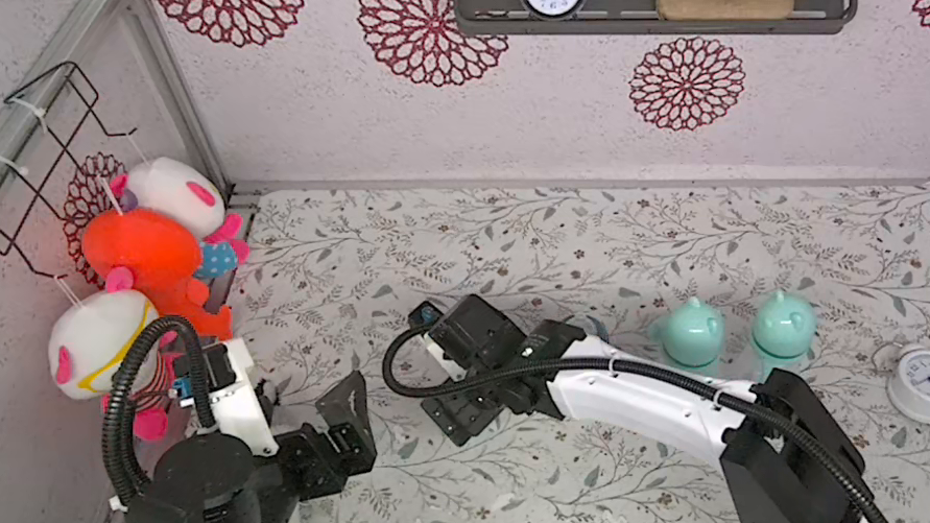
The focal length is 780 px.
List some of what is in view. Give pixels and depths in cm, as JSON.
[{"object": "black wire basket", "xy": [63, 97], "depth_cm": 84.2}, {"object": "white pink plush", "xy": [179, 190], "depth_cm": 95.5}]
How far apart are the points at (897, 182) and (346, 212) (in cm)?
88.4
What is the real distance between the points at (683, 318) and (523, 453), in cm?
26.6
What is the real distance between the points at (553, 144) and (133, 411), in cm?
80.1
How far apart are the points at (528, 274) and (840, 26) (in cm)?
52.7
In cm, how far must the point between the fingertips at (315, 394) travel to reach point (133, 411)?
16.4
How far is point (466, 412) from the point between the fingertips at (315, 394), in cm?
20.3
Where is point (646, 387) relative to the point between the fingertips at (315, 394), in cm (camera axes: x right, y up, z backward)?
28.3, 1.5, 5.8
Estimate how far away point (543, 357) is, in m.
0.69
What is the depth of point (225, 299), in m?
1.11
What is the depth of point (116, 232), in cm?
90.2
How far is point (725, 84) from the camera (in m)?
1.15
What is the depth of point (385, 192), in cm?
123.5
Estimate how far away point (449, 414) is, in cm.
85.4
